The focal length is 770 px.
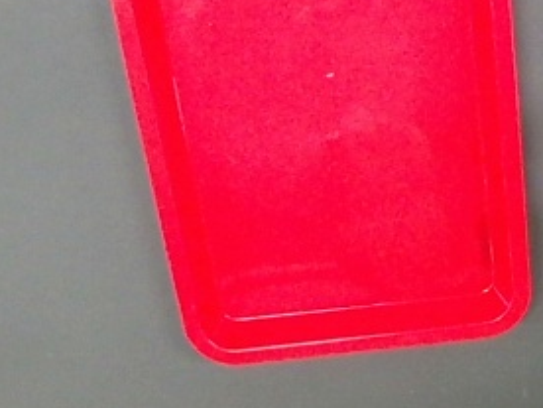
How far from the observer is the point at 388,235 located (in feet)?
1.901

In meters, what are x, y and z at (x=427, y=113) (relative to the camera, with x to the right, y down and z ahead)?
(0.114, -0.066, 0.543)

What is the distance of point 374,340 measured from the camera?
23.15 inches

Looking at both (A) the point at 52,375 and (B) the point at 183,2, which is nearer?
(B) the point at 183,2

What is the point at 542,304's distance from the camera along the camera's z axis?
58.3 cm

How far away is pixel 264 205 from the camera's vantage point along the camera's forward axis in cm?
58.5

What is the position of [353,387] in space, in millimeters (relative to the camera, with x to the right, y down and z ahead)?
(68, 150, 630)

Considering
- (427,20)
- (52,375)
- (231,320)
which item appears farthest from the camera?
(52,375)

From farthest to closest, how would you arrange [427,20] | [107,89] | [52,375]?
[52,375]
[107,89]
[427,20]

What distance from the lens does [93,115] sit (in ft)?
1.902

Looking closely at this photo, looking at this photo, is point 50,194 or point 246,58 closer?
point 246,58

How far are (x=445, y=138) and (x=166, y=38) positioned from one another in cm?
21.3

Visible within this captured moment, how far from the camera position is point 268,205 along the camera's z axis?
584 mm

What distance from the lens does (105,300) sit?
63.1cm

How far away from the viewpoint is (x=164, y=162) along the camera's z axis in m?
0.561

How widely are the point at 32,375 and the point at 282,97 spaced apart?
0.317 meters

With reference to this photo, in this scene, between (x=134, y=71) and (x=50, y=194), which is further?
(x=50, y=194)

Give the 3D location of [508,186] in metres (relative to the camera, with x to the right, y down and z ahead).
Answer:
(0.172, -0.013, 0.537)

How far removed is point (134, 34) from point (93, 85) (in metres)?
0.063

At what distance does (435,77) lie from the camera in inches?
20.99

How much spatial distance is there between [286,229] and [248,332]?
0.291 ft

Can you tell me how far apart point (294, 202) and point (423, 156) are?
0.104 m

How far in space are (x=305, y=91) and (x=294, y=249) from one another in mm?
124
